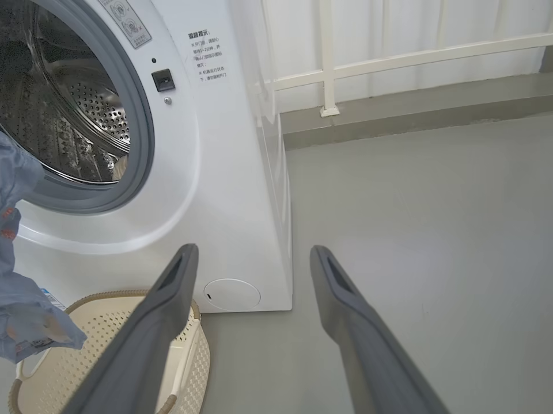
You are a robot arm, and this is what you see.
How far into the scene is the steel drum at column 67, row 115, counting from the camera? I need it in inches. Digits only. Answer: 23.8
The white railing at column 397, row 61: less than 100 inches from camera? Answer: Yes
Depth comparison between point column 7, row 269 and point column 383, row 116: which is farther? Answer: point column 383, row 116
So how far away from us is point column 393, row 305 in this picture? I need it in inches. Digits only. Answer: 21.1
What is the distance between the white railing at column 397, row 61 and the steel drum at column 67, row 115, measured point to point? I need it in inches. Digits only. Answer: 40.4
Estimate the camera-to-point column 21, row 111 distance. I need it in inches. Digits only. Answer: 19.8
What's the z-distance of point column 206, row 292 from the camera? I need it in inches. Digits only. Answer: 20.0
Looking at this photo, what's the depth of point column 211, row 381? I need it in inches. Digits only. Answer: 18.5
